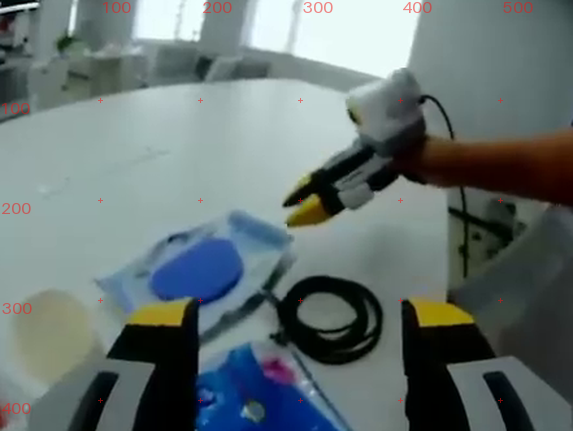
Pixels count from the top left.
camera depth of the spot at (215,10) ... 242.7 centimeters.
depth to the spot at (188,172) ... 47.1 centimeters.
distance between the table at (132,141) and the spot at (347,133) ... 66.7 centimeters.
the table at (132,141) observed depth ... 53.8 centimeters.
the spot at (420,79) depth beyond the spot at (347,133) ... 96.5 centimeters.
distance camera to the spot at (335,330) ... 24.7 centimeters.
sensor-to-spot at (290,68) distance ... 239.6 centimeters.
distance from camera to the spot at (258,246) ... 33.1 centimeters.
